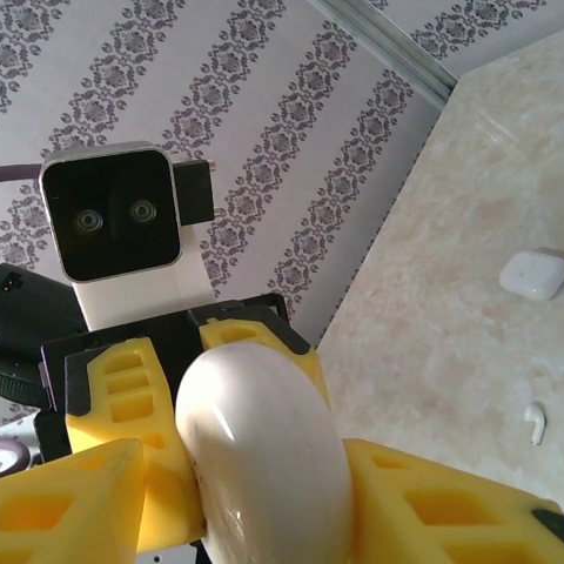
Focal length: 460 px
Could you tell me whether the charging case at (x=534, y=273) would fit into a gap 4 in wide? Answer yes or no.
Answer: yes
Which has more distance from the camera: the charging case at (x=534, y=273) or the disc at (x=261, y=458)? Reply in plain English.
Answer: My answer is the charging case.
